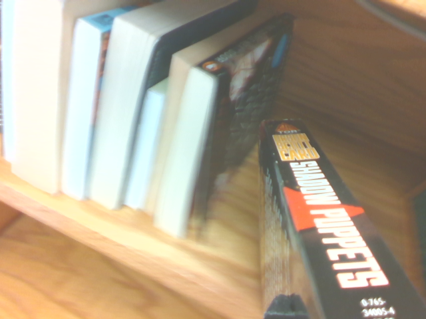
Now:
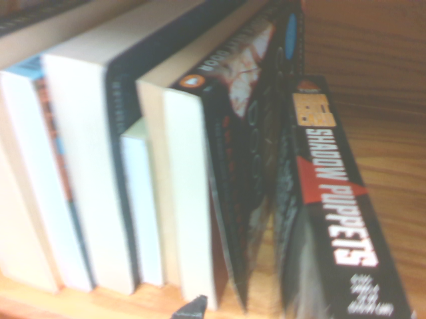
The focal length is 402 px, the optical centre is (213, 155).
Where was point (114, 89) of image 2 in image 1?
[156, 56]
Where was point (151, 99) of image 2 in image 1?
[179, 70]
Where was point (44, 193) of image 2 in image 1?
[75, 115]
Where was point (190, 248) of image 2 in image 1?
[170, 184]
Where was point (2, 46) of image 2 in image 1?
[83, 0]
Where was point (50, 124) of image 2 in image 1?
[101, 66]
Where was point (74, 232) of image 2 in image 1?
[86, 151]
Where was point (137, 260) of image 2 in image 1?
[126, 185]
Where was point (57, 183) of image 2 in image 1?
[89, 110]
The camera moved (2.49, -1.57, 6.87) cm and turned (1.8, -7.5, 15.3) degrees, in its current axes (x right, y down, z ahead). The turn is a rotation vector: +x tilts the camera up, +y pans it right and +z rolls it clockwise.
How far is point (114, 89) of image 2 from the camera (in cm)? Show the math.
In image 1: (156, 56)
Lens distortion: small
Without the rotation = (156, 56) rotated by (-1.8, 7.5, -15.3) degrees = (187, 82)
Disparity in x = 187 - 114 = 73 px
Pixels from centre = 187 - 213 = -26 px
Depth = (focal length × move right - pixels from centre × move ahead) / disparity = (402 × 2.49 - (-26) × 6.87) / 73 = (1000.98 - (-178.62)) / 73 = 1179.6 / 73 = 16.2 cm
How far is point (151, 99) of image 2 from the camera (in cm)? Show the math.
In image 1: (179, 70)
Lens distortion: small
Without the rotation = (179, 70) rotated by (-1.8, 7.5, -15.3) degrees = (212, 88)
Disparity in x = 212 - 151 = 61 px
Pixels from centre = 212 - 213 = -1 px
Depth = (focal length × move right - pixels from centre × move ahead) / disparity = (402 × 2.49 - (-1) × 6.87) / 61 = (1000.98 - (-6.87)) / 61 = 1007.85 / 61 = 16.5 cm
